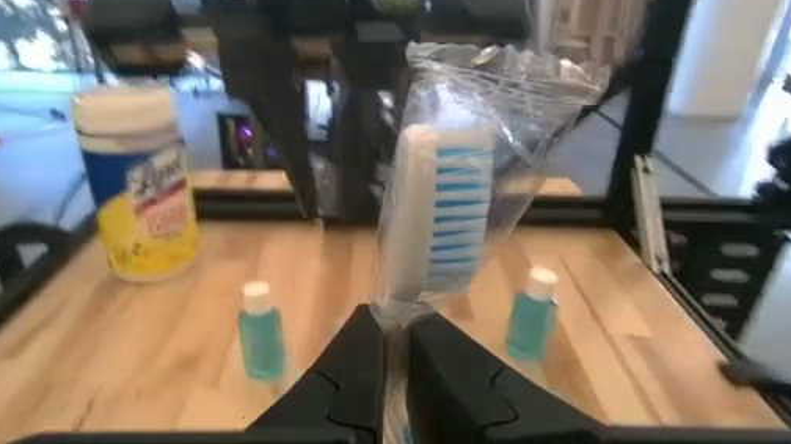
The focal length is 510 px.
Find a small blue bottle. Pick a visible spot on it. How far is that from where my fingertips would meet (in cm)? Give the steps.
Where the fingertips would meet: pixel (395, 318), depth ≈ 11.0 cm
Small blue bottle: pixel (535, 305), depth ≈ 44.6 cm
Ahead = object depth - fingertip depth = 44.6 - 11.0 = 33.6 cm
Right of the fingertips ≈ 15.5 cm
Down from the fingertips ≈ 4.8 cm
Total distance = sqrt(ahead^2 + right^2 + down^2) = sqrt(33.6^2 + 15.5^2 + 4.8^2) = 37.3 cm
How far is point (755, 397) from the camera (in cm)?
43.5
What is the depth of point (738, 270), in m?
0.711
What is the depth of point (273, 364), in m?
0.454
